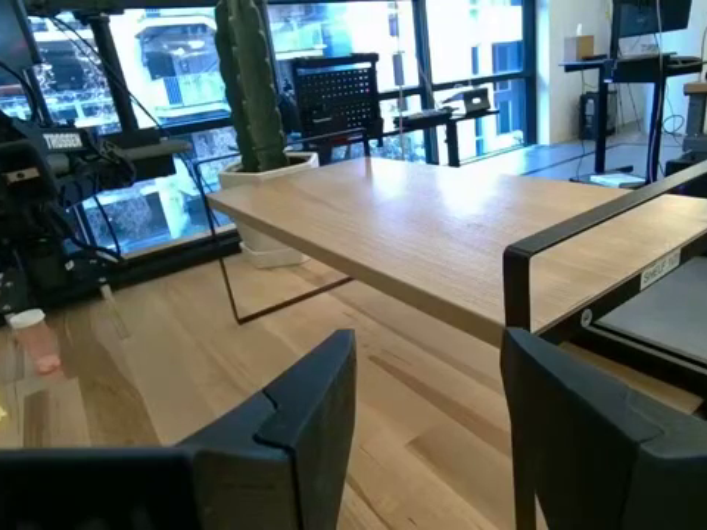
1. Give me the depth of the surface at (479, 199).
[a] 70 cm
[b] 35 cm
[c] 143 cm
[b]
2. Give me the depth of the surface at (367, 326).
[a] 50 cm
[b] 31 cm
[a]
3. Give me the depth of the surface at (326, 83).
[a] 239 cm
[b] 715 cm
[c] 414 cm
[a]
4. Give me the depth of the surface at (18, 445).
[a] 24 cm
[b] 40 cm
[b]
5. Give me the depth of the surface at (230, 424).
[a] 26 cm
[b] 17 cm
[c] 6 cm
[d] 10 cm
[c]
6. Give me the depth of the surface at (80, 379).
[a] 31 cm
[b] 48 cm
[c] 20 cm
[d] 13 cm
[b]
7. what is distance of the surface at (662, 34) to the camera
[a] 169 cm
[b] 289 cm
[b]
